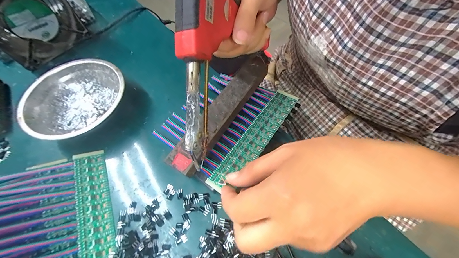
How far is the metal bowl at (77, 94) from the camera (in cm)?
26.7
